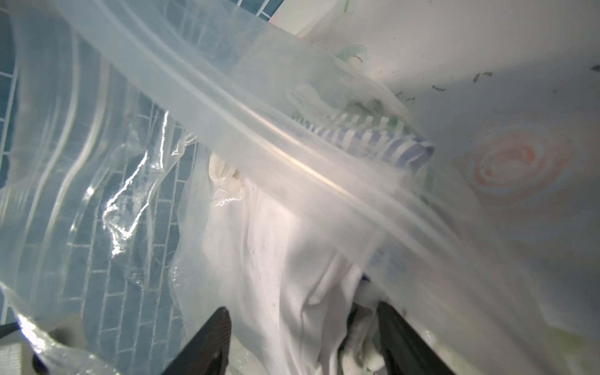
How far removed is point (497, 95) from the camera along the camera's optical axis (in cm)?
12.5

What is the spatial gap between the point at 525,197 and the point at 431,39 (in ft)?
0.403

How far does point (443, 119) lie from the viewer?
146 millimetres

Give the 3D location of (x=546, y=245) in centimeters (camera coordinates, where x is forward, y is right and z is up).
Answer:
(10.2, 12.0, -2.5)

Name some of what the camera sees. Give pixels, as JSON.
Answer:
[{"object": "vacuum bag", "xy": [292, 146]}]

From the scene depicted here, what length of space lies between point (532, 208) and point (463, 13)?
128mm

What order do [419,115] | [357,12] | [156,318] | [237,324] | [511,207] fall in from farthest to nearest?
[156,318], [357,12], [237,324], [419,115], [511,207]

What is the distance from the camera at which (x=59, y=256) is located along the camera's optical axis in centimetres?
50.8

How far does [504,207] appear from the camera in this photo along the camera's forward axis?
11.6cm

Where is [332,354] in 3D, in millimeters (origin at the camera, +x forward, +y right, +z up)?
(91, 14, -66)

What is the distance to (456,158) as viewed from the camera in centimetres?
13.7

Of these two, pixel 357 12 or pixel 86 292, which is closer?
pixel 357 12

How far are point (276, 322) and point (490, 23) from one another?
21.4 cm

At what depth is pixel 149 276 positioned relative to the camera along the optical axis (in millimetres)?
612

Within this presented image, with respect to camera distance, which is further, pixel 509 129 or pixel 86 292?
pixel 86 292

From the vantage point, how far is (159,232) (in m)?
0.623

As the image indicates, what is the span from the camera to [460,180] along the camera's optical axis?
0.133 m

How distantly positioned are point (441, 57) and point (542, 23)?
0.049 meters
